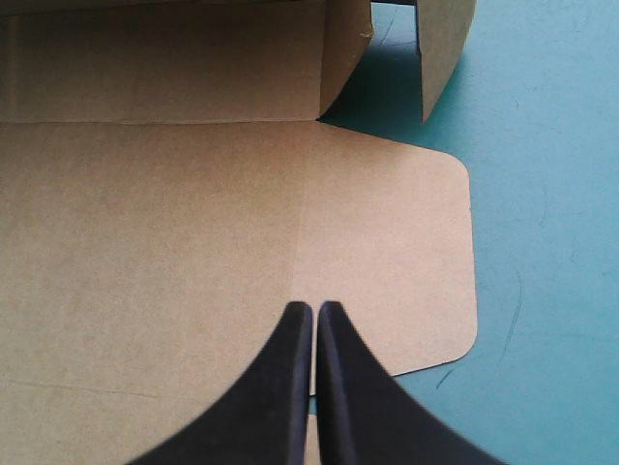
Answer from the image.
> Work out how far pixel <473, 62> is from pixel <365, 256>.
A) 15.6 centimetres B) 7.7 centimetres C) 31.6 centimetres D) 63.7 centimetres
A
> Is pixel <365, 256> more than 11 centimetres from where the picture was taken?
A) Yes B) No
A
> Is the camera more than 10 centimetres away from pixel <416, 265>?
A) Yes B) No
A
